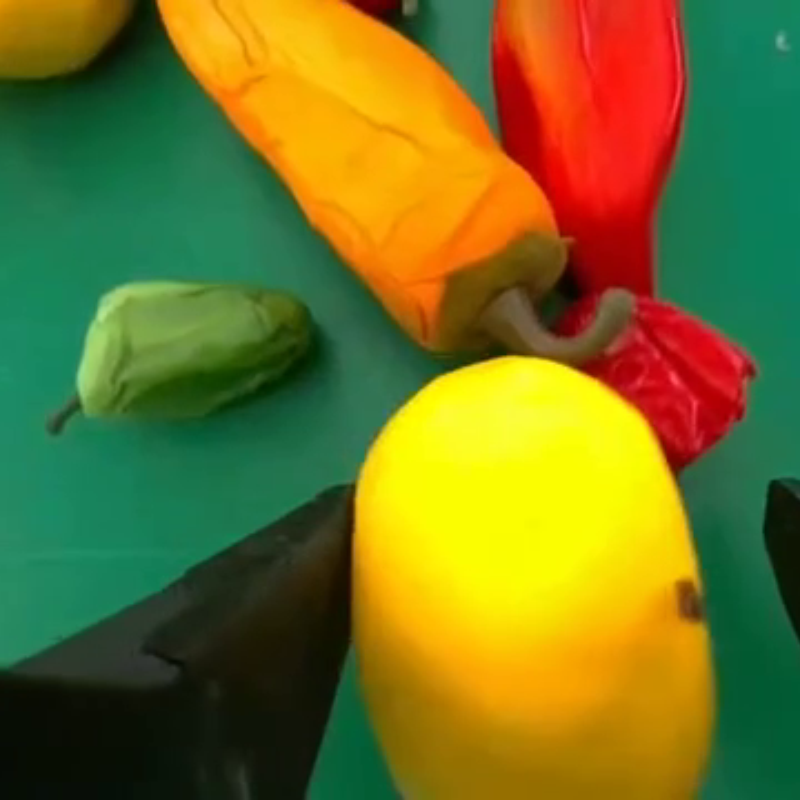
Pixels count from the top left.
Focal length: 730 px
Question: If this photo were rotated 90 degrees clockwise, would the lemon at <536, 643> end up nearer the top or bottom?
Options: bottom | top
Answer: bottom

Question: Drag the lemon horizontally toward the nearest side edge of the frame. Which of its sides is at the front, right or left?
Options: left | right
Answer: right

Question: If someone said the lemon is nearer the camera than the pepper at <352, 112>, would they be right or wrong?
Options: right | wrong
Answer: right

